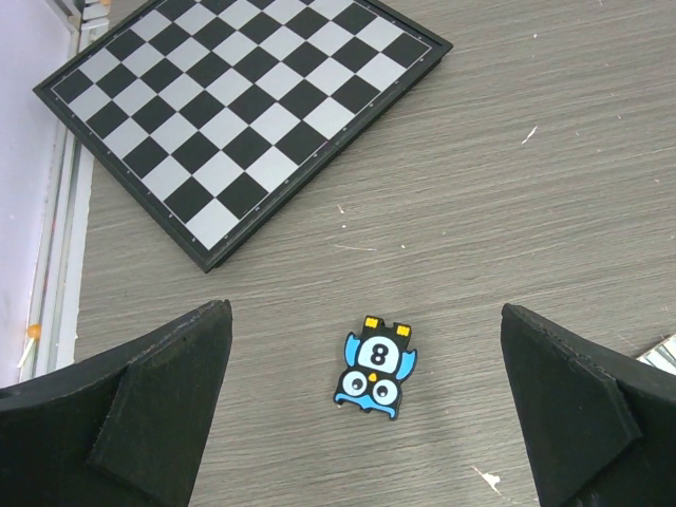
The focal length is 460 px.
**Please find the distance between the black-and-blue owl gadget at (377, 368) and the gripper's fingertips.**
19.5 cm

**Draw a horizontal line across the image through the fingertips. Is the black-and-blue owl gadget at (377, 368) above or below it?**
below

